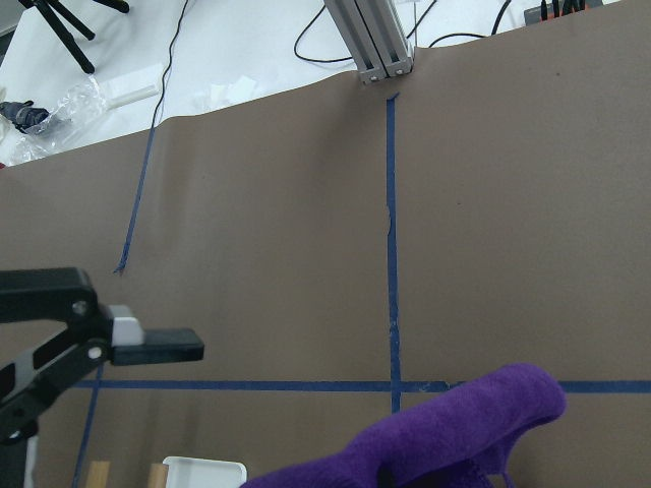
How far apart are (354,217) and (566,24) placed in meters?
0.318

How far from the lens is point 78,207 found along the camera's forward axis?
2.528 feet

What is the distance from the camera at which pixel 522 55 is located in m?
0.532

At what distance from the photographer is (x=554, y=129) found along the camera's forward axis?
484 millimetres

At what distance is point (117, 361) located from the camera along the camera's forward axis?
307 mm

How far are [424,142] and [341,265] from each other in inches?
6.78

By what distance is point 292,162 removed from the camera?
0.616m

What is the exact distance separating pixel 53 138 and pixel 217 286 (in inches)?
27.87

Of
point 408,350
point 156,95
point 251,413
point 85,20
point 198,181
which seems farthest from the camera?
point 85,20

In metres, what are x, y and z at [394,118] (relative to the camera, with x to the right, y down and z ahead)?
(0.082, -0.151, 0.574)

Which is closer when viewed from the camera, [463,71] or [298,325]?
[298,325]

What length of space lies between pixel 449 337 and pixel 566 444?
0.128 metres

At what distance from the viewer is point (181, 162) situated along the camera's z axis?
2.319 ft

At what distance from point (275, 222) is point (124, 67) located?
0.710 metres

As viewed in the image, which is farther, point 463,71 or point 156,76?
point 156,76

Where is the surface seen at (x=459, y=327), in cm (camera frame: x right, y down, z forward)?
(12.7, 8.2, 45.1)

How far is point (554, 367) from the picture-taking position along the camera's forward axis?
0.406m

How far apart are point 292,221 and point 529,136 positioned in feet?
0.927

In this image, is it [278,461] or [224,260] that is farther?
[224,260]

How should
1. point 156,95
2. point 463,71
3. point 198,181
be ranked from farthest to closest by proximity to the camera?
point 156,95, point 198,181, point 463,71

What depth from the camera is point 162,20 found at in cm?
106.5

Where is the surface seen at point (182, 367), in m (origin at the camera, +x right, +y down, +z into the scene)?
(-0.174, 0.151, 0.568)

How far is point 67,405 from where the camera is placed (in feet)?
2.040
